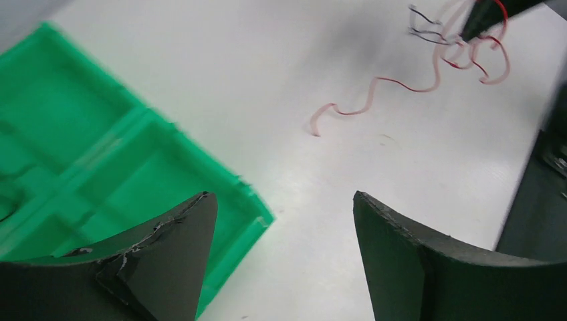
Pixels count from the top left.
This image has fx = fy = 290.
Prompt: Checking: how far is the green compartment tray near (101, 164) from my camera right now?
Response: 27 cm.

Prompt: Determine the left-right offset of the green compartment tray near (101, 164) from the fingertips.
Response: Left 18 cm.

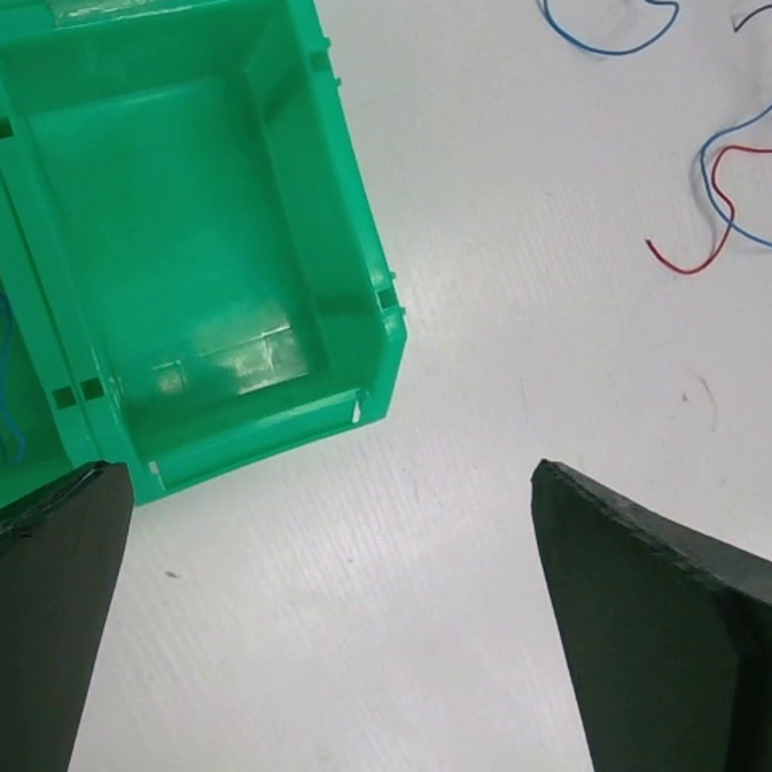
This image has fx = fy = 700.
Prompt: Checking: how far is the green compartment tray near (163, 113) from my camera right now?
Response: 31 cm.

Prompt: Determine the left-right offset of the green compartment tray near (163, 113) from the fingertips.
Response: Left 8 cm.

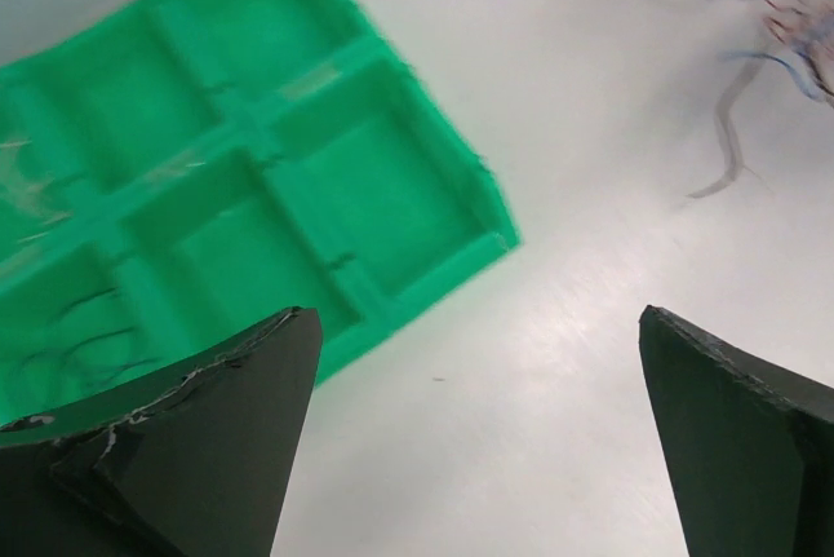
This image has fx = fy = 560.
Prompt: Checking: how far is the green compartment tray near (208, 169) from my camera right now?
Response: 40 cm.

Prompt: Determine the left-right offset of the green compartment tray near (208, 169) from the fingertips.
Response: Left 20 cm.

